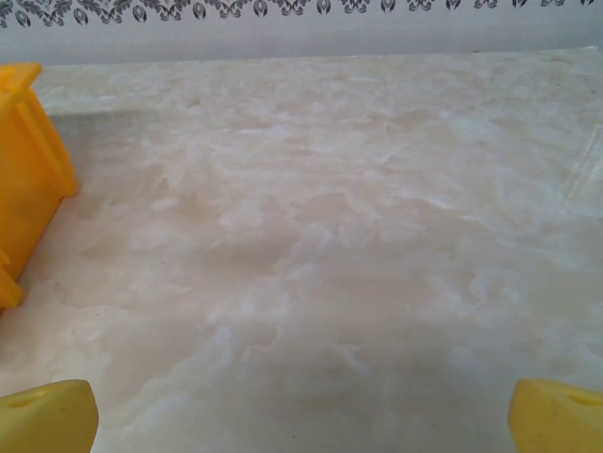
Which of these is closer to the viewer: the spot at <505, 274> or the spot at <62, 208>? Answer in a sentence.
From the camera's viewpoint, the closer of the spot at <505, 274> and the spot at <62, 208> is the spot at <505, 274>.
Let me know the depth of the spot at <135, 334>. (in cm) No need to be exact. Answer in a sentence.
From the look of it, the spot at <135, 334> is 21 centimetres from the camera.
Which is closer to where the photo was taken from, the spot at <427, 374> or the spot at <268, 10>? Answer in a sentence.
The spot at <427, 374> and the spot at <268, 10> differ in depth, and the closer of them is the spot at <427, 374>.
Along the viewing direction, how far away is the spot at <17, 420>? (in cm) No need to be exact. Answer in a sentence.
The range from the camera to the spot at <17, 420> is 7 centimetres.
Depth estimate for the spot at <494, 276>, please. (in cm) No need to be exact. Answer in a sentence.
The camera depth at the spot at <494, 276> is 22 centimetres.
